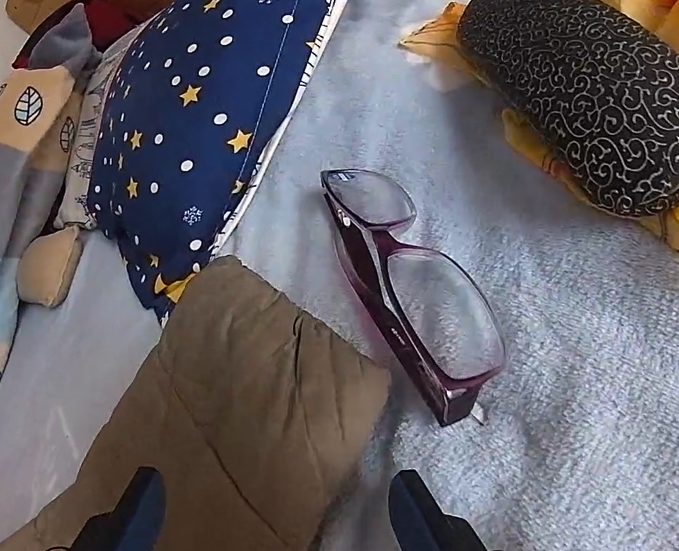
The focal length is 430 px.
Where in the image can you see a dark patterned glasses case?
(593, 88)

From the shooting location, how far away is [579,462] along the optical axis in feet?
0.318

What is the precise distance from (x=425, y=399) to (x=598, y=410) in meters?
0.055

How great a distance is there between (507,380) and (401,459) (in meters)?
0.044

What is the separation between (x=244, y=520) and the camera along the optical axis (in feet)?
0.416

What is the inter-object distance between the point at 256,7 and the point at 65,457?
343mm

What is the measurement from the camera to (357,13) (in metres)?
0.281

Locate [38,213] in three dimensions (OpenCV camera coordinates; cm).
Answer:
(-36.3, -9.6, 42.9)

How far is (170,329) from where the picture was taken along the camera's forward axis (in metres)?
0.202

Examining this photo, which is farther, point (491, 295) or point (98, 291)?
point (98, 291)

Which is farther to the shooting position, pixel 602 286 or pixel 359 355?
pixel 359 355

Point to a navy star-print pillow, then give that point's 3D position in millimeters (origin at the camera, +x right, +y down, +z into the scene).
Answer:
[212, 115], at (-71, -99, 236)

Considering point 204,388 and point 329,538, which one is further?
point 204,388

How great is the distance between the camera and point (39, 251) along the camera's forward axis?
416 mm

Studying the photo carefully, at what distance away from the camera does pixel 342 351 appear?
0.473ft

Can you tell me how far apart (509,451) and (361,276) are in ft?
0.302

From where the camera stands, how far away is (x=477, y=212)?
0.524ft

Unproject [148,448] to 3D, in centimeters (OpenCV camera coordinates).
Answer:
(-8.9, 7.9, 17.2)

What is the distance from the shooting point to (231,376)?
6.21 inches
